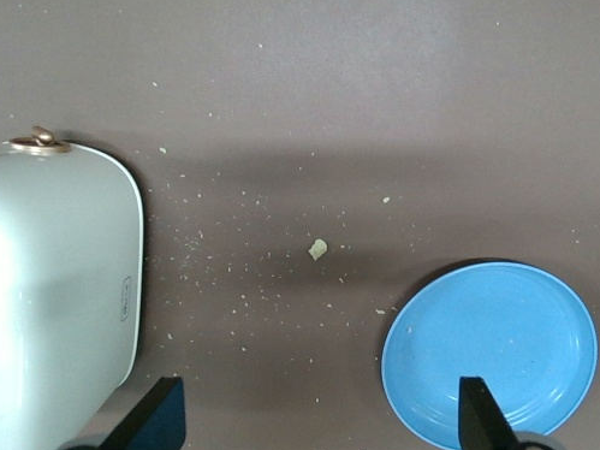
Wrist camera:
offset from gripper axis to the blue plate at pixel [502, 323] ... right 5.9 in, down 2.6 in
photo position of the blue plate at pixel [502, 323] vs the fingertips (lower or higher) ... higher
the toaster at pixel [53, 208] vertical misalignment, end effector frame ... up 2.1 in
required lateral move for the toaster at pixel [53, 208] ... left
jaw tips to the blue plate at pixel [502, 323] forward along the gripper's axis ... 10.4 in
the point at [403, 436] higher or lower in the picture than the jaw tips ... lower
